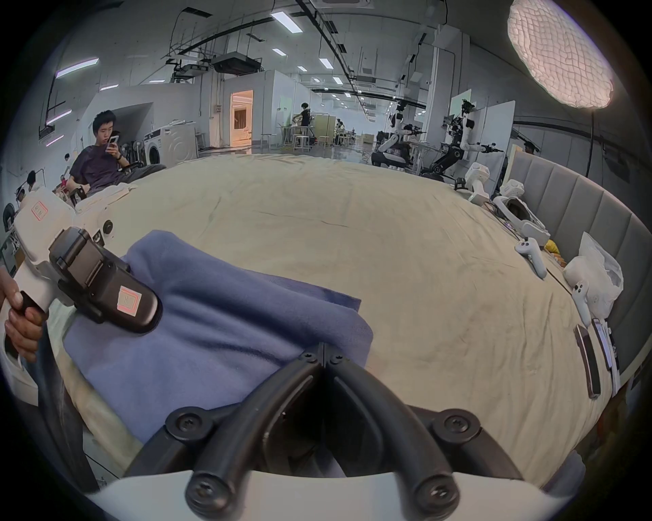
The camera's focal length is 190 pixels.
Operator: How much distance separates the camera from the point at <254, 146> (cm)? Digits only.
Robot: 544.5
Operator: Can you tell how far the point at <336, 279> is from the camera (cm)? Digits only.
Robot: 20.0
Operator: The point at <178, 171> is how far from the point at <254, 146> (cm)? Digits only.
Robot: 614.6
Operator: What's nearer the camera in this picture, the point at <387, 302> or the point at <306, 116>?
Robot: point at <387, 302>
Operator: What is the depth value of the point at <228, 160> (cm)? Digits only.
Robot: 78.3
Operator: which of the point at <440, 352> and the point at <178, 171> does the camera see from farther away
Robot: point at <178, 171>
